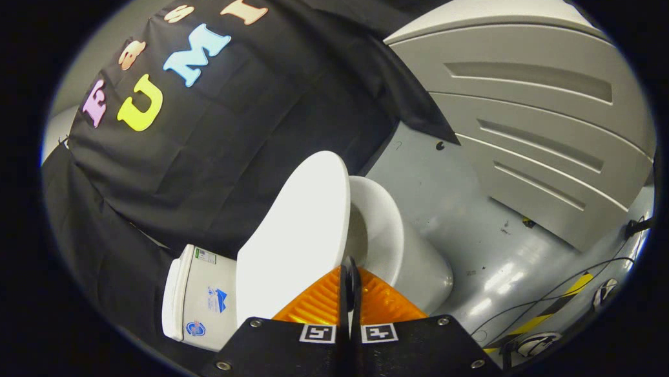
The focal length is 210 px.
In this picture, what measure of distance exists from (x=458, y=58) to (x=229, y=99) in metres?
1.01

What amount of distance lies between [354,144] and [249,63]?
76.1 centimetres

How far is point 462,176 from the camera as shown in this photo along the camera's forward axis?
0.58 metres

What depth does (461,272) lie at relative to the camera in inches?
17.16

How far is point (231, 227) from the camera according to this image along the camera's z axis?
1083 mm

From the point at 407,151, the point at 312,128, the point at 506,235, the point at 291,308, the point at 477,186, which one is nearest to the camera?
the point at 291,308

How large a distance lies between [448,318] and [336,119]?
1.10 m

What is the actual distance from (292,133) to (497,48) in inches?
38.97

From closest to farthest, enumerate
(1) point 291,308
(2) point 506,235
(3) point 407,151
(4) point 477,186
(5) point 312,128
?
1. (1) point 291,308
2. (2) point 506,235
3. (4) point 477,186
4. (3) point 407,151
5. (5) point 312,128

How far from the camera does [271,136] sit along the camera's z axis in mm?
989

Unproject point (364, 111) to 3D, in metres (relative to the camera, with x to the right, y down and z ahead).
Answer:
(0.159, -0.484, 1.084)

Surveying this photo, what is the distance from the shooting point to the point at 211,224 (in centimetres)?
103.5

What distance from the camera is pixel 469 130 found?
299 millimetres

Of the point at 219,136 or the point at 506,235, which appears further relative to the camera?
the point at 219,136

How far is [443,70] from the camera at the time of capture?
210 mm

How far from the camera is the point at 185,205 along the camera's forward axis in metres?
0.95

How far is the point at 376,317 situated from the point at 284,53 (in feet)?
3.84

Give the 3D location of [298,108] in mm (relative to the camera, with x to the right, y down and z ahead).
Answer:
(-185, -449, 976)

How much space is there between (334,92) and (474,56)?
96.1cm

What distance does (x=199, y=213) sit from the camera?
0.99m

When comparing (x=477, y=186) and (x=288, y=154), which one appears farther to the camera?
(x=288, y=154)

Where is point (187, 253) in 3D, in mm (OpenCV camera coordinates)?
(-387, 197, 430)

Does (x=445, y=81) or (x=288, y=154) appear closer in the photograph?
(x=445, y=81)
